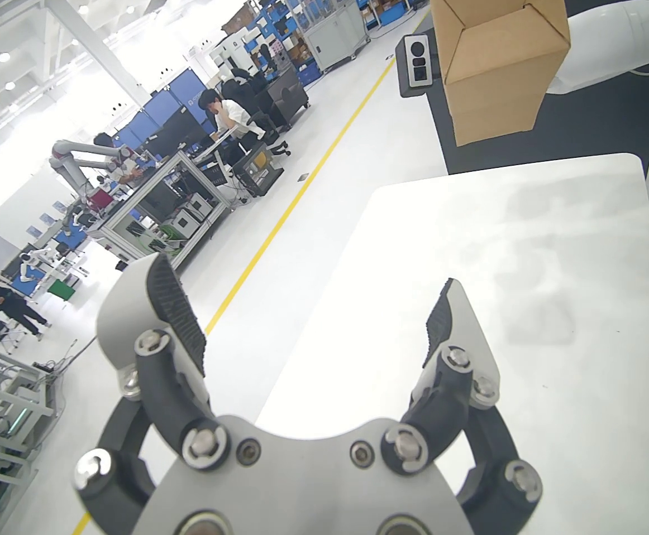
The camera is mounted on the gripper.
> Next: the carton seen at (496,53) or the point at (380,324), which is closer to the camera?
carton seen at (496,53)
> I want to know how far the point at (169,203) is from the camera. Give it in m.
3.27
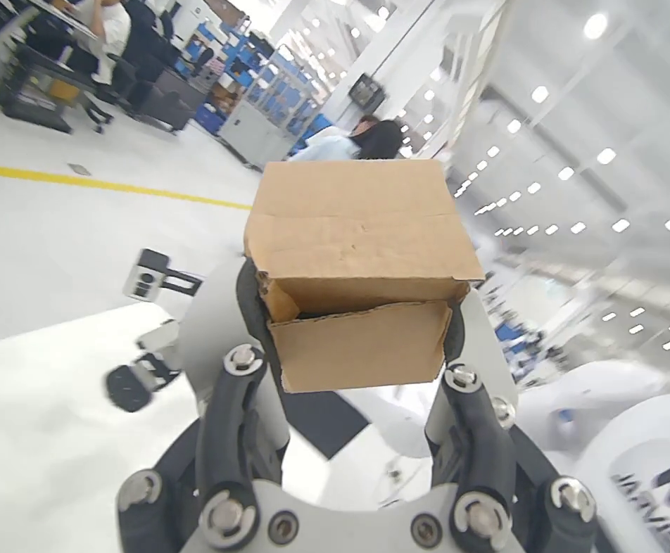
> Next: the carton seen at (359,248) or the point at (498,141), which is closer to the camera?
carton seen at (359,248)
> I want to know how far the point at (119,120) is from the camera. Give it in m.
3.68
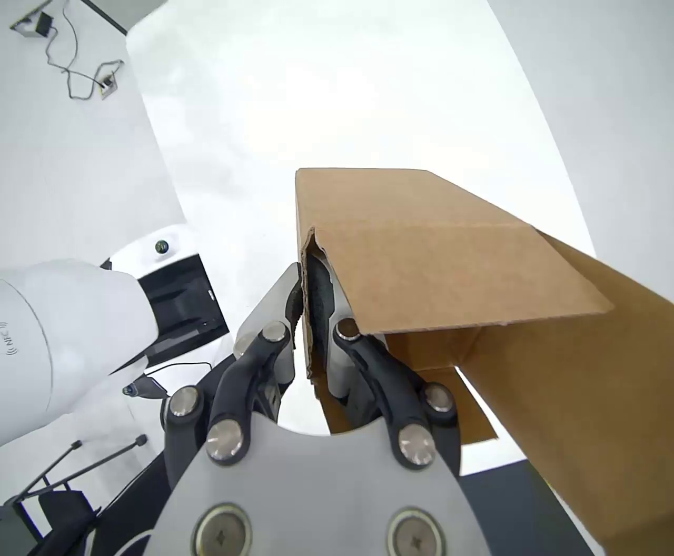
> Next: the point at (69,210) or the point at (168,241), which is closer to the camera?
point at (168,241)
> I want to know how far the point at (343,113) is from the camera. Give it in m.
0.39
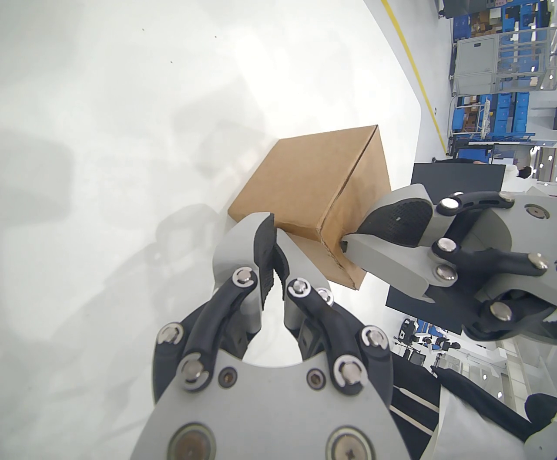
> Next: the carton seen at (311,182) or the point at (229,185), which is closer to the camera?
carton seen at (311,182)
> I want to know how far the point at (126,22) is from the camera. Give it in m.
0.09
